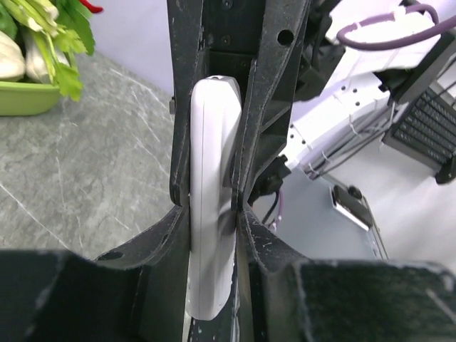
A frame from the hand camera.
How far ahead, along the approach direction, is the lime-green plastic tray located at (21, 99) from the gripper fingers (m)? Format: JSON
=> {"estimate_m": 0.239}
I need to line up with the lime-green plastic tray. How far sideways (m)? Format: JSON Positive means right.
=> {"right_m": -0.284}
